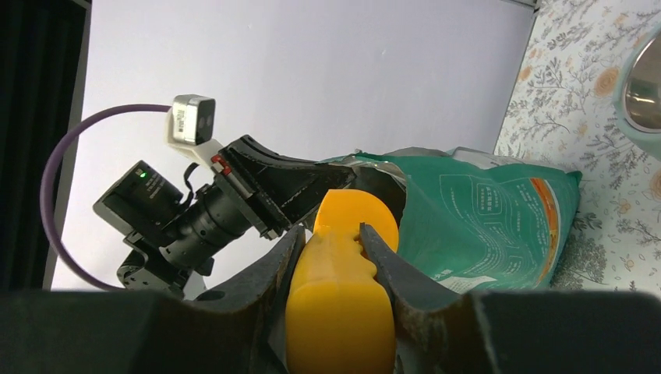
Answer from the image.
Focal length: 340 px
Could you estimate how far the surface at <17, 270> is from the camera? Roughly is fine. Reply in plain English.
The surface at <17, 270> sits 198 cm from the camera.

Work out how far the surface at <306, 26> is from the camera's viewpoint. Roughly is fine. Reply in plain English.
In this image, the depth of the surface at <306, 26> is roughly 76 cm.

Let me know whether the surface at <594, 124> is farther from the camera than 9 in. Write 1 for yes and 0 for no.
1

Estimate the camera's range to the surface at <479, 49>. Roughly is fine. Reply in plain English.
The camera is separated from the surface at <479, 49> by 77 cm.

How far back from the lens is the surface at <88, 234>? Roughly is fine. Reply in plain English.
The distance between the lens and the surface at <88, 234> is 81 cm.

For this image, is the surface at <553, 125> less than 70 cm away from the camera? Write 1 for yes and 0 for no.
1

